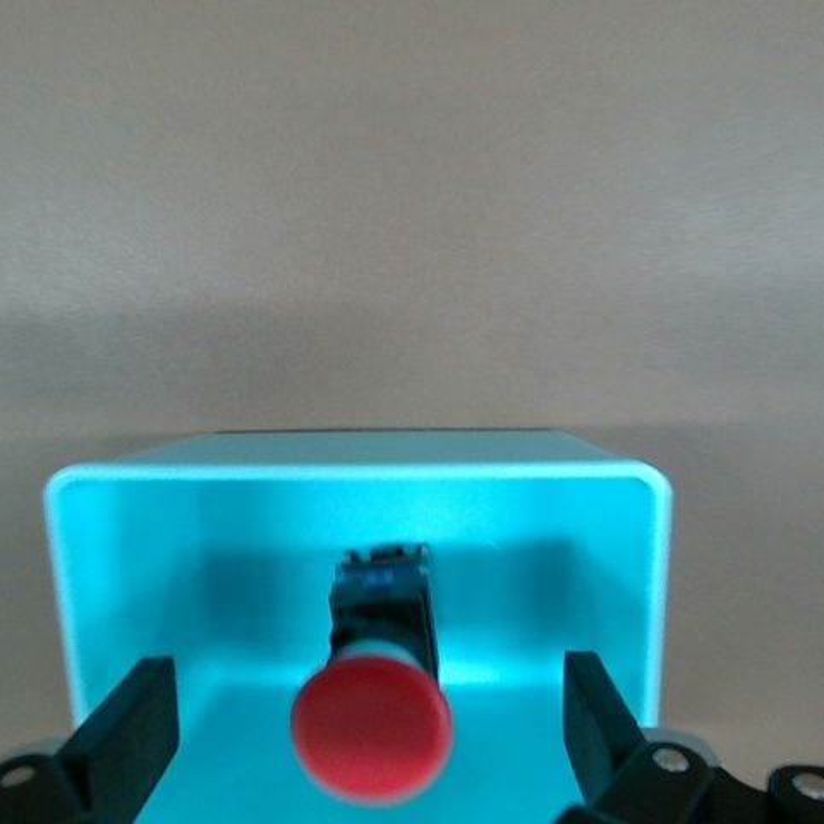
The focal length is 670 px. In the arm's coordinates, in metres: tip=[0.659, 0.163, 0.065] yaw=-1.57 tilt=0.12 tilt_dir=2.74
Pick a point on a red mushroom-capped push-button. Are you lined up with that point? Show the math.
Red mushroom-capped push-button: pixel (371, 730)
Going straight down, the gripper lands at: (373, 671)
Offset right in the image ~ 0.000 m
Offset up in the image ~ -0.007 m
Image right, in the arm's axes = (cos(yaw), sin(yaw)) = (cos(-1.57), sin(-1.57)) = (0.001, -1.000)
Image up, in the arm's axes = (-sin(yaw), cos(yaw)) = (1.000, 0.001)
Move = offset right * image right + offset up * image up = 0.000 * (0.001, -1.000) + (-0.007) * (1.000, 0.001) = (-0.007, 0.000) m
Goal = tip + move = (0.659, 0.163) + (-0.007, 0.000) = (0.652, 0.163) m
Length of the move = sqrt((-0.007)**2 + 0.000**2) = 0.007 m
Lined up (within 0.02 m)? 0.007 < 0.02, so yes
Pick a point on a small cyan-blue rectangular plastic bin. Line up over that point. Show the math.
Small cyan-blue rectangular plastic bin: pixel (636, 517)
Going straight down, the gripper lands at: (373, 671)
Offset right in the image ~ 0.064 m
Offset up in the image ~ 0.036 m
Image right, in the arm's axes = (cos(yaw), sin(yaw)) = (cos(-1.57), sin(-1.57)) = (0.001, -1.000)
Image up, in the arm's axes = (-sin(yaw), cos(yaw)) = (1.000, 0.001)
Move = offset right * image right + offset up * image up = 0.064 * (0.001, -1.000) + 0.036 * (1.000, 0.001) = (0.036, -0.064) m
Goal = tip + move = (0.659, 0.163) + (0.036, -0.064) = (0.695, 0.099) m
Length of the move = sqrt(0.036**2 + (-0.064)**2) = 0.073 m
Lined up before moving (within 0.02 m)? 0.073 >= 0.02, so no
